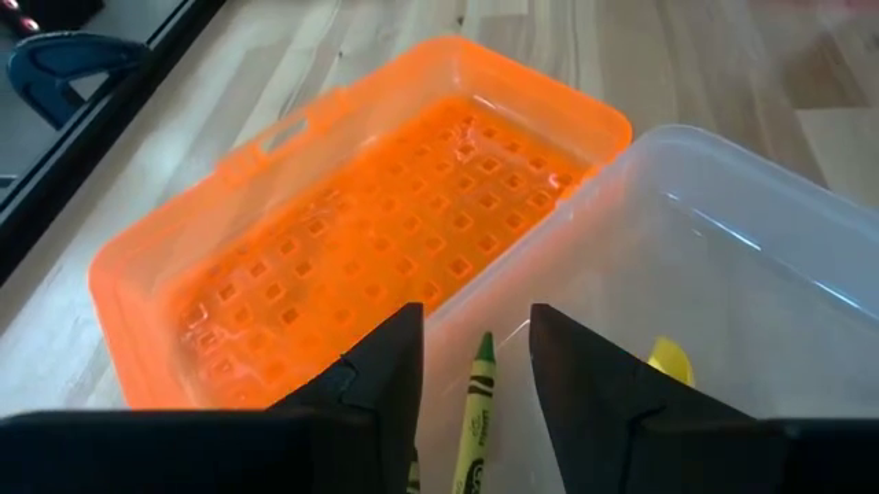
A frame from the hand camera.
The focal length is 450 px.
how far till the fingertips are even with the yellow-green crayon at column 481, row 390
A rough figure will do. Spell it out.
three centimetres
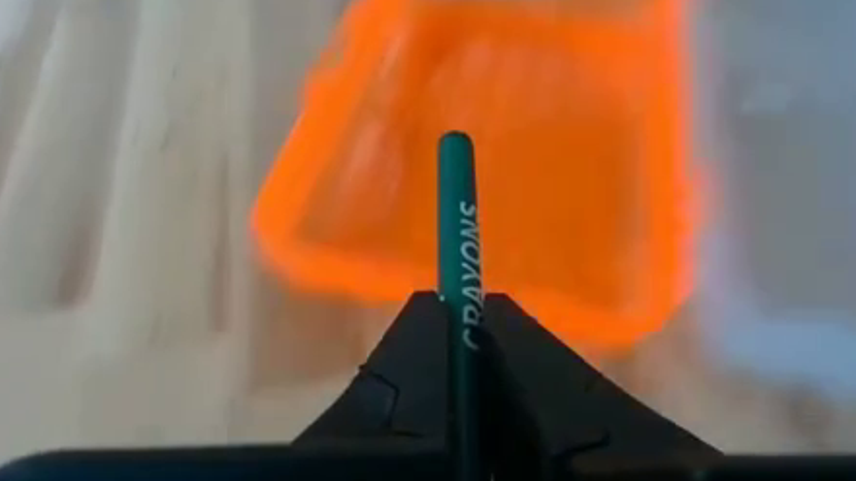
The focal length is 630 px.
how far till the fingertips are even with the dark green pencil
A rough figure will do. Spell it out.
one centimetre
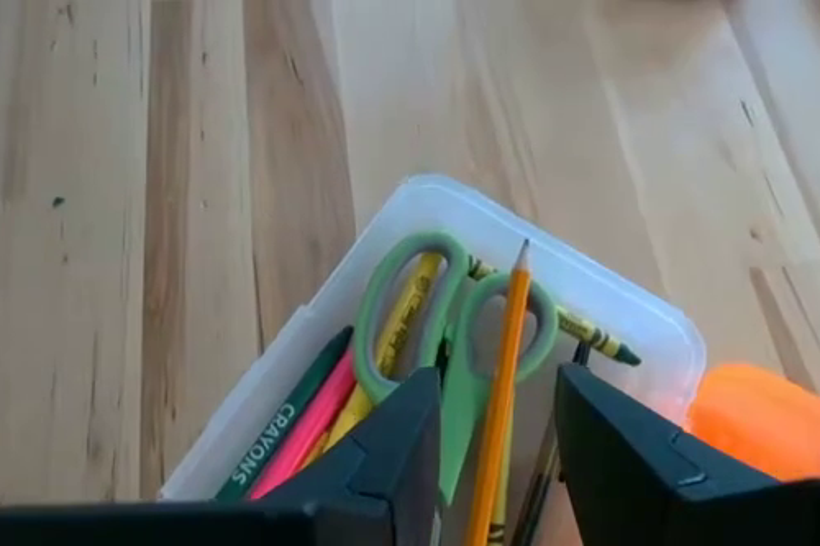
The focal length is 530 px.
how far till the fingertips are even with the orange pencil at column 502, row 395
A rough figure will do. Spell it out.
seven centimetres
